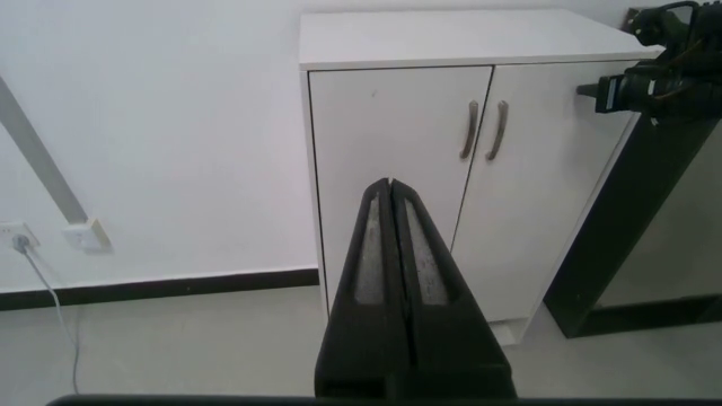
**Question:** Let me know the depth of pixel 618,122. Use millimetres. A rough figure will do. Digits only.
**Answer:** 529

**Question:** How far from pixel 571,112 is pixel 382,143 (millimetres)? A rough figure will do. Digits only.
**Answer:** 267

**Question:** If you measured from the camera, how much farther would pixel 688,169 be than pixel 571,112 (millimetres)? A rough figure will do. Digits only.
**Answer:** 88

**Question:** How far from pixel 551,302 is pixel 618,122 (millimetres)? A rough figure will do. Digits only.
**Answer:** 602

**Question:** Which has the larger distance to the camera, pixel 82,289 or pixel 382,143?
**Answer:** pixel 82,289

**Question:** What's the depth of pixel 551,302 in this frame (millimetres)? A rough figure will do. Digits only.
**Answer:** 977

